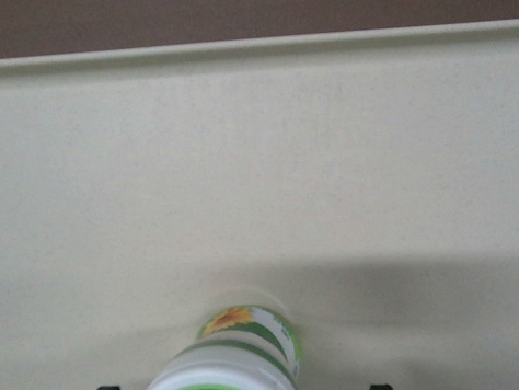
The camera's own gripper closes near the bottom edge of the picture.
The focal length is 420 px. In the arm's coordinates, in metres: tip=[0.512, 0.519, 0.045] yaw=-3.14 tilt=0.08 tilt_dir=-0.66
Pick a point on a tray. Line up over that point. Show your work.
Tray: pixel (445, 145)
Going straight down, the gripper lands at: (247, 388)
Offset right in the picture ≈ 0.086 m
Offset up in the picture ≈ 0.094 m
Picture right, in the arm's axes = (cos(yaw), sin(yaw)) = (cos(-3.14), sin(-3.14)) = (-1.000, -0.002)
Picture up, in the arm's axes = (-sin(yaw), cos(yaw)) = (0.002, -1.000)
Move = offset right × picture right + offset up × picture up = 0.086 × (-1.000, -0.002) + 0.094 × (0.002, -1.000) = (-0.086, -0.094) m
New position = tip + move = (0.512, 0.519) + (-0.086, -0.094) = (0.426, 0.425) m
Length of the move = √((-0.086)² + (-0.094)²) = 0.127 m
Lined up already (within 0.02 m)? 0.127 ≥ 0.02, so no
